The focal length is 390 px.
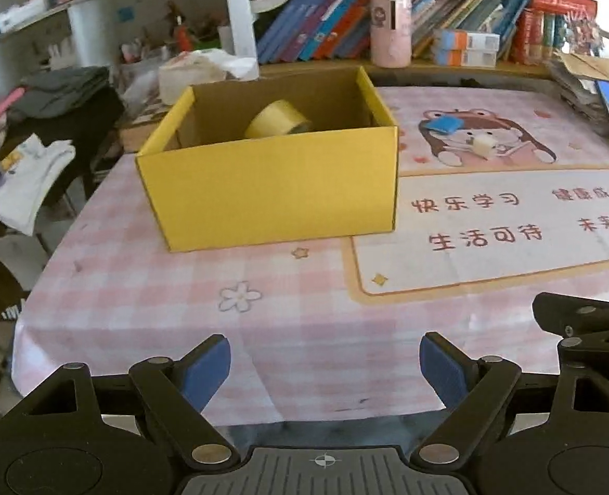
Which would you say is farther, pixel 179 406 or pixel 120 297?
pixel 120 297

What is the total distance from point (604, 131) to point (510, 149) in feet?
0.866

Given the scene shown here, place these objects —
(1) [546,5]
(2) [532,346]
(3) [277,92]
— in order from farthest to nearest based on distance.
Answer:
1. (1) [546,5]
2. (3) [277,92]
3. (2) [532,346]

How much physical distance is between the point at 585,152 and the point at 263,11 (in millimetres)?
712

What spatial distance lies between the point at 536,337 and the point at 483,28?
747 mm

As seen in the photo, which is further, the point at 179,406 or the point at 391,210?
the point at 391,210

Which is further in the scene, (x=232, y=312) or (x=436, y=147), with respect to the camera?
(x=436, y=147)

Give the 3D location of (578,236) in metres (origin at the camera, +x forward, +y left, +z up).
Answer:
(0.363, -0.312, 0.013)

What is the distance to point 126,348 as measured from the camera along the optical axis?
0.343 m

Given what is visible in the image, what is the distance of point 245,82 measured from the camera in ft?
1.600

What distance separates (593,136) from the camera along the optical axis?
1.831ft

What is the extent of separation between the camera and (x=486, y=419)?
6.6 centimetres

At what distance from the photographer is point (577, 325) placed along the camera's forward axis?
4.63 inches

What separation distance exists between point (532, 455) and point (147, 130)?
0.664 metres

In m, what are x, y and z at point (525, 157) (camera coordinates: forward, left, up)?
(0.498, -0.326, 0.135)

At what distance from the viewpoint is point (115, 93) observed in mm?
786

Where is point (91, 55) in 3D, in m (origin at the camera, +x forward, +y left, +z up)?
(0.789, 0.546, 0.480)

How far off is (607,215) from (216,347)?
49.6cm

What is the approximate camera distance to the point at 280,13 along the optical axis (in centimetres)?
73.8

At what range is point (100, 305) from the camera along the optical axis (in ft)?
1.164

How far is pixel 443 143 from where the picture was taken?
0.542m

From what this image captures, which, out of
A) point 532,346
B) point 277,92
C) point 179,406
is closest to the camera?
point 179,406

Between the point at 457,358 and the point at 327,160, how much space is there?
25.7 cm
